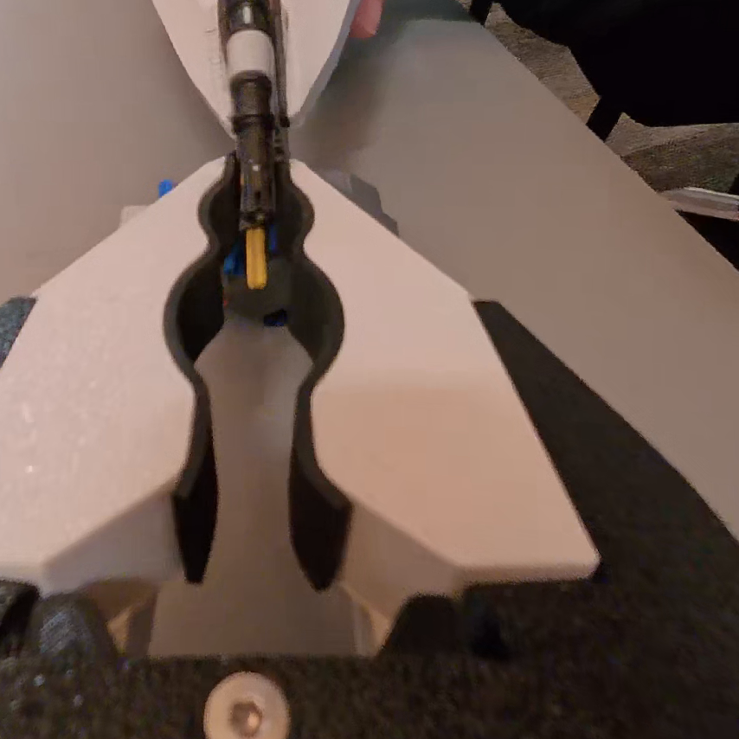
The spot at <218, 154> nearer to the lens than the white bush at <247, 54>?
No
is the camera less than 19 cm away from the yellow axle at <257, 255>
Yes
Between the spot at <85, 395> and the spot at <712, 179>, which is further from where the shot was taken?
spot at <712, 179>
Estimate depth: the spot at <665, 93>. Give it in centimeters. Round it. Number only.
35
